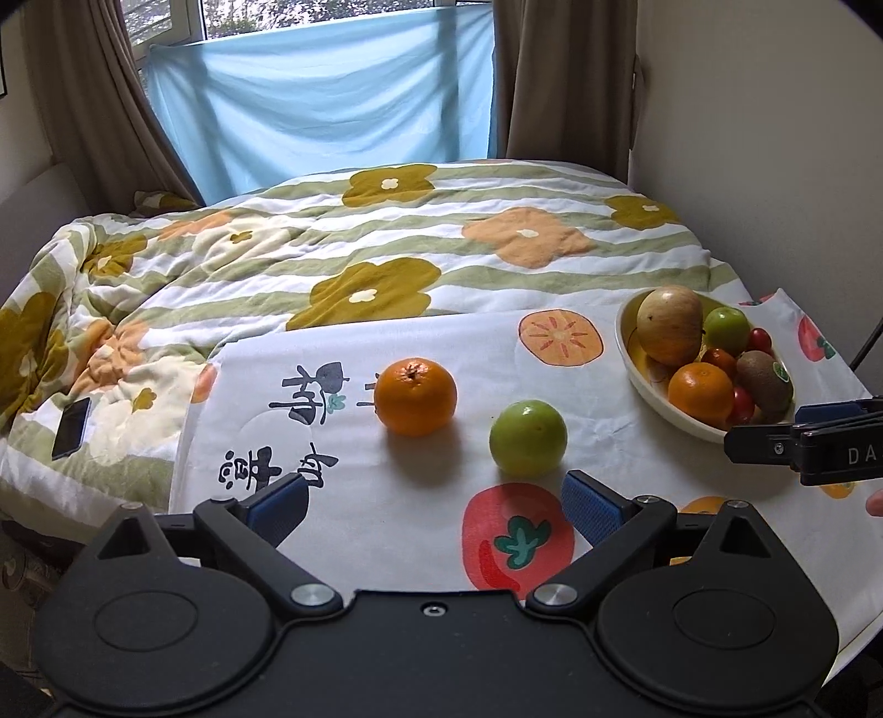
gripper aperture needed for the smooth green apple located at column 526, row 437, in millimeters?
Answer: 53 millimeters
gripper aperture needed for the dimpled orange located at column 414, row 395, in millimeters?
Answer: 61 millimeters
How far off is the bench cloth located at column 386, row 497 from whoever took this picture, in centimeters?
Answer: 28.0 centimeters
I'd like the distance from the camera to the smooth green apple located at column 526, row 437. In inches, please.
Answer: 10.2 inches
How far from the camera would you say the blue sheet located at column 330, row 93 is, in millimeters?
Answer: 1199 millimeters
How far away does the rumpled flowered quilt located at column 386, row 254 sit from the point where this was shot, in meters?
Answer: 0.833 meters
